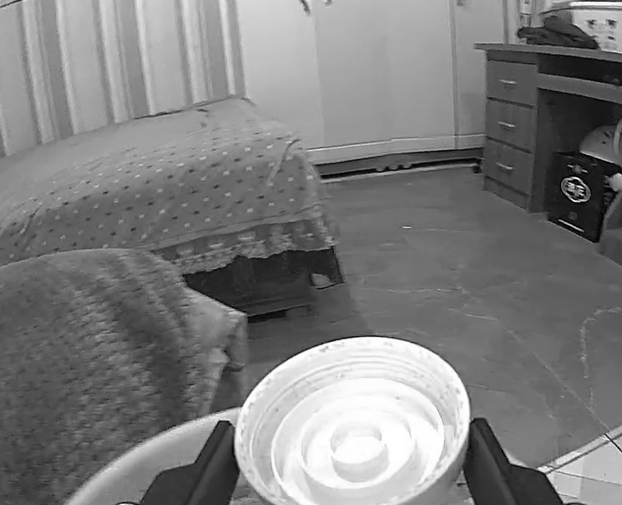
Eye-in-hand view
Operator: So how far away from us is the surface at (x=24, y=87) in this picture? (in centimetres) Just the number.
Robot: 241
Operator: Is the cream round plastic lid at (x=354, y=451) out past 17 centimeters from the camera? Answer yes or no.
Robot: No
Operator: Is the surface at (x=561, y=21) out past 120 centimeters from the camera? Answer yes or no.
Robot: Yes
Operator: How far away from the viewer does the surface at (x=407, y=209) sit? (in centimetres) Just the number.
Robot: 196
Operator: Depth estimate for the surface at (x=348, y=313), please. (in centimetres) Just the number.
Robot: 125
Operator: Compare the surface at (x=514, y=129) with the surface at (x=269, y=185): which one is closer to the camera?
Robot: surface at (x=269, y=185)
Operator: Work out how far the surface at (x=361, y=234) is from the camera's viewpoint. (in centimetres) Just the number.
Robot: 176
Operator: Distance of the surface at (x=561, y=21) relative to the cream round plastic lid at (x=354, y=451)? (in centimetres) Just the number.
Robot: 211
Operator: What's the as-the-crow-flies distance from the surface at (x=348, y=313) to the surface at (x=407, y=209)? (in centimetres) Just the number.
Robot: 85
